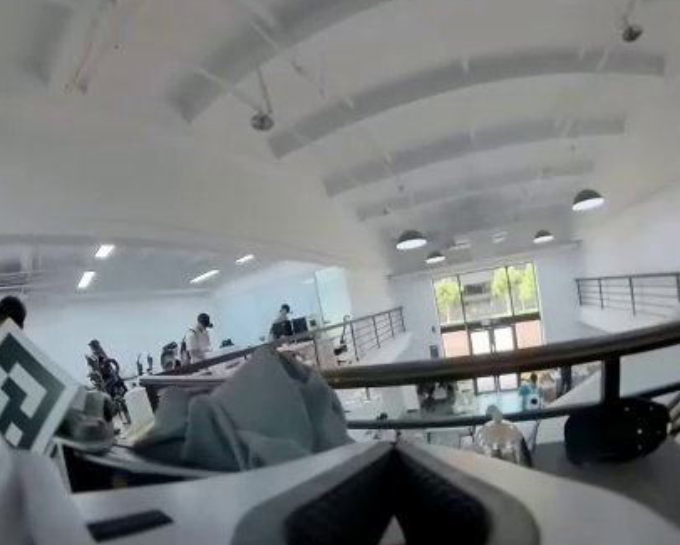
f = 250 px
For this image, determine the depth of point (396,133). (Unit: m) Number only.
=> 3.66
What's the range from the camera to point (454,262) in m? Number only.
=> 6.43
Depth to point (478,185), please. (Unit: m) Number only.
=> 4.64
